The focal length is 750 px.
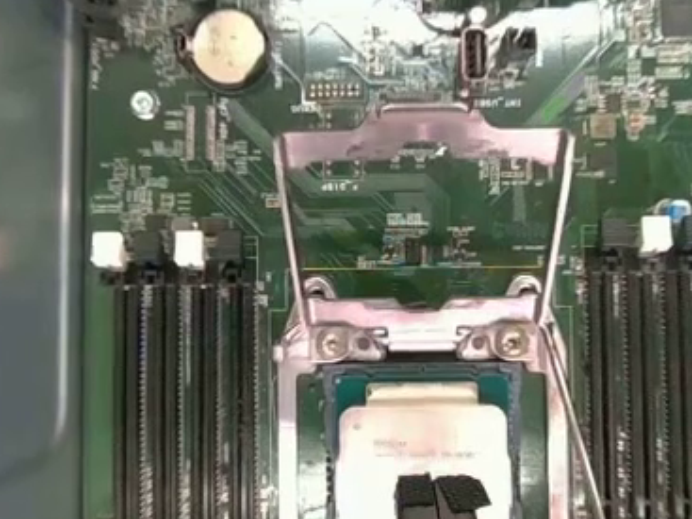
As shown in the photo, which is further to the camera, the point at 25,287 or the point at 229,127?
the point at 229,127

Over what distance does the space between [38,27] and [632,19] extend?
6.07 inches

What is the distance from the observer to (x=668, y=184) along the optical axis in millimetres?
195

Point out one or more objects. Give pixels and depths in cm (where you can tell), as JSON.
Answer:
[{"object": "thin steel wire locking lever", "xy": [581, 452]}, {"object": "thin silver frame-shaped cpu cover", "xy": [359, 146], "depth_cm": 19.9}, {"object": "small flat silver-grey square cpu", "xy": [413, 423], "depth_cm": 19.1}]

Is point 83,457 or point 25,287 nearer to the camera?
point 25,287

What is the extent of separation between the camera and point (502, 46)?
0.193m

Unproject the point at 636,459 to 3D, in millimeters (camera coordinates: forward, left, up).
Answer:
(193, -76, -52)

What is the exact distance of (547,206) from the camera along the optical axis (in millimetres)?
197

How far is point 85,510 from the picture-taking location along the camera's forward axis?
204 millimetres

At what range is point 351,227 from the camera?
0.201 m

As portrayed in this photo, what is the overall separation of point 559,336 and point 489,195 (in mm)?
42

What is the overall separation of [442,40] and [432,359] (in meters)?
0.086

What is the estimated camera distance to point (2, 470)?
0.172 metres

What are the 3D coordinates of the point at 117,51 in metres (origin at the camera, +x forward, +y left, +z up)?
(0.207, 0.063, 0.057)

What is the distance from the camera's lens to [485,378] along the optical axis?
7.54 inches

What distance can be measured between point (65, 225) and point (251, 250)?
0.160 ft

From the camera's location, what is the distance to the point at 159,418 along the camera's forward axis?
0.201 metres
